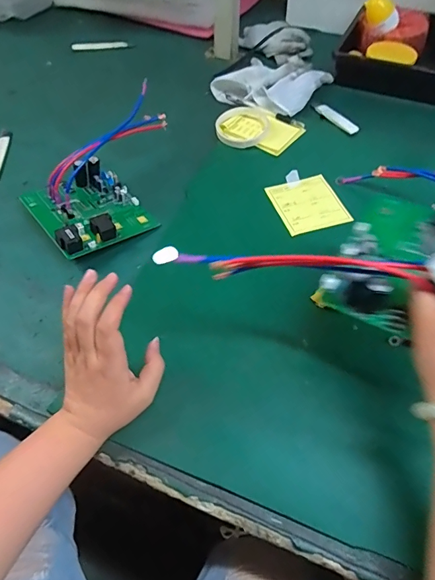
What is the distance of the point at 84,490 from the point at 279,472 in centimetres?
80.8

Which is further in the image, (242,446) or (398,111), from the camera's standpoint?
(398,111)

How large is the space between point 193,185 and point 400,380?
39.6cm

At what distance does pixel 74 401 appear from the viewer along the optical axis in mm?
396

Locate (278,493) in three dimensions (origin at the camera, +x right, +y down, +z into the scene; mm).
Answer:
(61, 204, 422)

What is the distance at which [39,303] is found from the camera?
1.720ft

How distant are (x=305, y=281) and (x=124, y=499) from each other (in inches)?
33.07

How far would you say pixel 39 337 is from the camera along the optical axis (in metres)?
0.494

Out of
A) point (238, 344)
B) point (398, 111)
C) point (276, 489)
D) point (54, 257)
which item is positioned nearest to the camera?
point (276, 489)

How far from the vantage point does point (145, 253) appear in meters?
0.568

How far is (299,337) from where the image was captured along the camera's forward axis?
489mm

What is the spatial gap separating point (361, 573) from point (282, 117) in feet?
2.148

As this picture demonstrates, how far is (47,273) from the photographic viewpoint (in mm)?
553

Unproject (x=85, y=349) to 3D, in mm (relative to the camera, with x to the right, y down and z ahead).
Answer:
(-119, 54, 379)

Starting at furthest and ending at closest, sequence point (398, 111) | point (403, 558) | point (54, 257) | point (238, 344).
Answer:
point (398, 111) → point (54, 257) → point (238, 344) → point (403, 558)

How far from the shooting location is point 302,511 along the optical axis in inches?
16.11

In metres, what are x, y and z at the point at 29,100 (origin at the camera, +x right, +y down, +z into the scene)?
(-0.373, -0.377, 0.834)

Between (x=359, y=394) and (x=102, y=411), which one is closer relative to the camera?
(x=102, y=411)

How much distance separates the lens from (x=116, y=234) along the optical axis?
574 mm

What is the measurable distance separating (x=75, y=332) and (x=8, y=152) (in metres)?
0.481

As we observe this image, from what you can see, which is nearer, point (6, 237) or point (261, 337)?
point (261, 337)

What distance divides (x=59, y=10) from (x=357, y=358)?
3.551 ft

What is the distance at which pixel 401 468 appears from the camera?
405 millimetres
